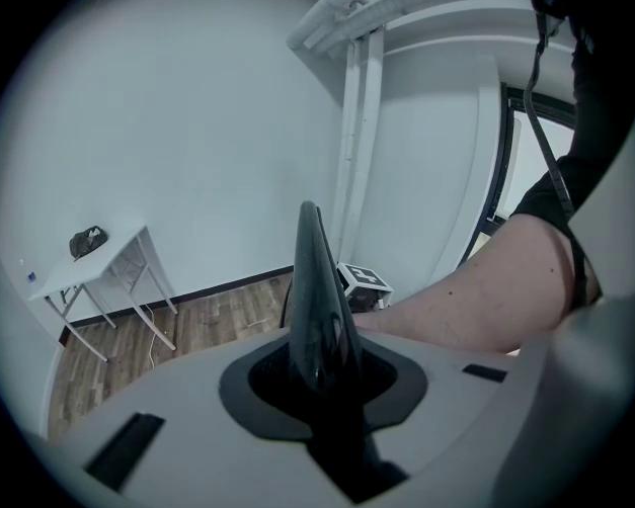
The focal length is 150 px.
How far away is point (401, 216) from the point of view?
93.8 cm

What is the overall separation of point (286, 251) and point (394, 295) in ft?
3.412

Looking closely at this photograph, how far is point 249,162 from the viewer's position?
91.4 centimetres

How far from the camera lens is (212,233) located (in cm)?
101.0

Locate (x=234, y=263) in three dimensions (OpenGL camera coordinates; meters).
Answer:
(-0.714, -0.083, -1.224)

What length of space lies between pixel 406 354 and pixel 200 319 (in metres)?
1.437

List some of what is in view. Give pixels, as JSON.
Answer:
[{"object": "thin black panel", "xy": [315, 287]}]

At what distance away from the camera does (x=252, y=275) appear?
137.4 cm

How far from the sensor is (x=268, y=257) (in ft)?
4.513

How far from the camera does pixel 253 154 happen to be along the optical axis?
2.949ft

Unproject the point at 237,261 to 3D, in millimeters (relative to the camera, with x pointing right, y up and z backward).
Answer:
(-686, -66, -1228)

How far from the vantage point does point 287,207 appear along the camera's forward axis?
1.226 metres

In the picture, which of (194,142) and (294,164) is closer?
(194,142)

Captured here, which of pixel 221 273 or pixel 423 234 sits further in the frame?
pixel 221 273

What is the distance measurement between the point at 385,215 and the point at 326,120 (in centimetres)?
89.5

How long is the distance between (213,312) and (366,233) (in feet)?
4.718

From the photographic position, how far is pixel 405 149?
0.763m

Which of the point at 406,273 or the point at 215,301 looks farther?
the point at 215,301
